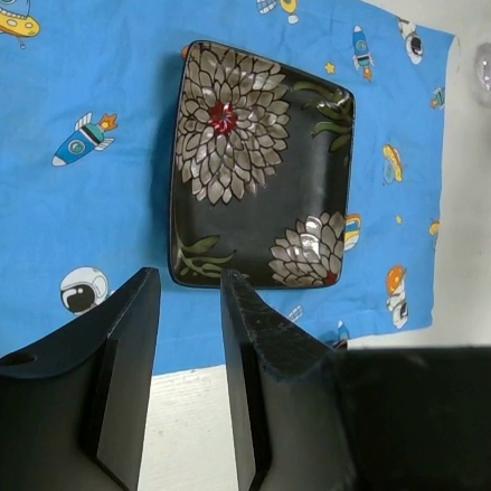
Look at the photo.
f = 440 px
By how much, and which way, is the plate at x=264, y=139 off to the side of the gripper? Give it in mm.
60 mm right
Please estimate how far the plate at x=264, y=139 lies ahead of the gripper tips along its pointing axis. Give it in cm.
22.4 cm
